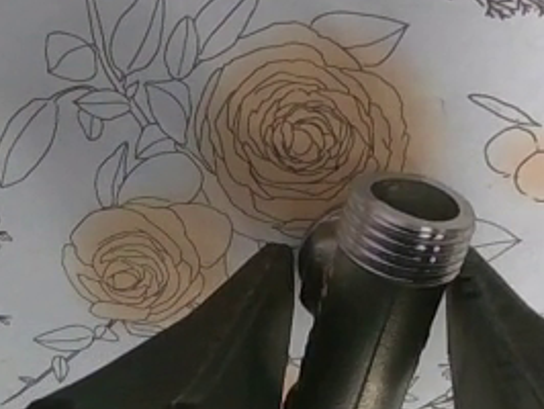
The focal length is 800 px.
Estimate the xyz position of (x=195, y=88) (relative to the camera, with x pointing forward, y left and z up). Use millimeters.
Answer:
(140, 13, 20)

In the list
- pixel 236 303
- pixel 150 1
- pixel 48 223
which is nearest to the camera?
pixel 236 303

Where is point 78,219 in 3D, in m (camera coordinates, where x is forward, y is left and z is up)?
(0.154, 0.035, -0.003)

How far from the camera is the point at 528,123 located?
0.442ft

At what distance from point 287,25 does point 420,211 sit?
0.129ft

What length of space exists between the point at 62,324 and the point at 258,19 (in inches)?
2.92

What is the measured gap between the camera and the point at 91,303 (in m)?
0.162

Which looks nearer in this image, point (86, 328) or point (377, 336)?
point (377, 336)

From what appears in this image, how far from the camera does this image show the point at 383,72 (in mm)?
134

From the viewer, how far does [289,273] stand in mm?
145

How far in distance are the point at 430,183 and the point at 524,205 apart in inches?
1.03

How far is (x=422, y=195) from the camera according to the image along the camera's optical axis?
12.2 cm

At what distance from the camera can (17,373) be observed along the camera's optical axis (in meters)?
0.172

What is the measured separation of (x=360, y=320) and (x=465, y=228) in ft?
0.069

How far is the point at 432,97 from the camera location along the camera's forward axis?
0.443 feet

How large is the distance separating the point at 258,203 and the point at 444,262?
0.143 ft

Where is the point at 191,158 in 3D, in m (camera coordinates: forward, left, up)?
(0.146, 0.014, 0.008)

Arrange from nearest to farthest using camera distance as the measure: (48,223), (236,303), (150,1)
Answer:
(236,303), (150,1), (48,223)

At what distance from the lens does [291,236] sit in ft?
0.493

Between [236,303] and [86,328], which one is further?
[86,328]

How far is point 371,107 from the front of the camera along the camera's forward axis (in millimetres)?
137
